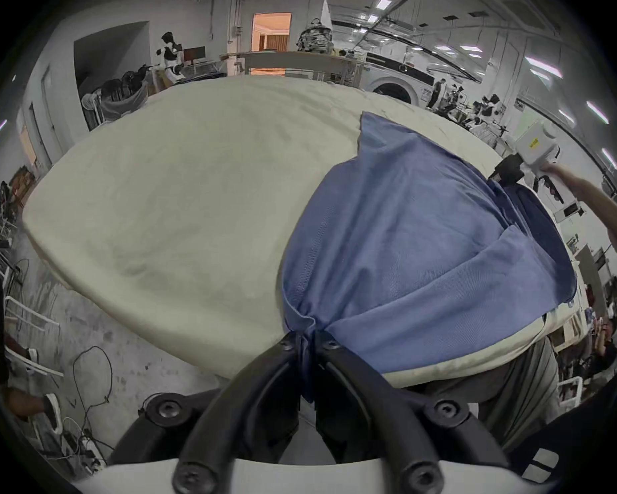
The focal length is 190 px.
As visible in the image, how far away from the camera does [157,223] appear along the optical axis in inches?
5.06

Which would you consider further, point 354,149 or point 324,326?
point 354,149

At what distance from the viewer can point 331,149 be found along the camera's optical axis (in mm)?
215

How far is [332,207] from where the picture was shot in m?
0.18

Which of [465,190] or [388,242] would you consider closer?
[388,242]

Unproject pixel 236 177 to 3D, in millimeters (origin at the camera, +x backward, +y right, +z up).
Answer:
(-163, -67, 66)

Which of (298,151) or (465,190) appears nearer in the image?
(298,151)

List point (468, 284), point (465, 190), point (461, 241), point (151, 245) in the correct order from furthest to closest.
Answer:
1. point (465, 190)
2. point (461, 241)
3. point (468, 284)
4. point (151, 245)

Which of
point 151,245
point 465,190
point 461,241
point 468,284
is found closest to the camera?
point 151,245

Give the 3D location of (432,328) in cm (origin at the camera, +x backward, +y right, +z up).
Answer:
(-13.6, 11.1, -7.3)

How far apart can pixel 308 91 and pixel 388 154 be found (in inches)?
14.28

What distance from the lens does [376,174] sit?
0.22 meters

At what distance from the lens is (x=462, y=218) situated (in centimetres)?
21.6

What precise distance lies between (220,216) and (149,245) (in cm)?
6.6

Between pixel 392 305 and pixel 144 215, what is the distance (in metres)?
0.23

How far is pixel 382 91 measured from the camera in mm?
1111

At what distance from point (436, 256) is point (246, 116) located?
337 mm

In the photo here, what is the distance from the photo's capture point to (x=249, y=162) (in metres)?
0.18

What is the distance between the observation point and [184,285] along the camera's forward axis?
11.2cm

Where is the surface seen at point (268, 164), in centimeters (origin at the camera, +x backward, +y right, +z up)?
(-17.8, -4.0, 8.3)

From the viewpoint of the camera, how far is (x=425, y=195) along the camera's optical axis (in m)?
0.23

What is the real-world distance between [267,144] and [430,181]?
243 mm

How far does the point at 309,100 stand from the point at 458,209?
1.229ft
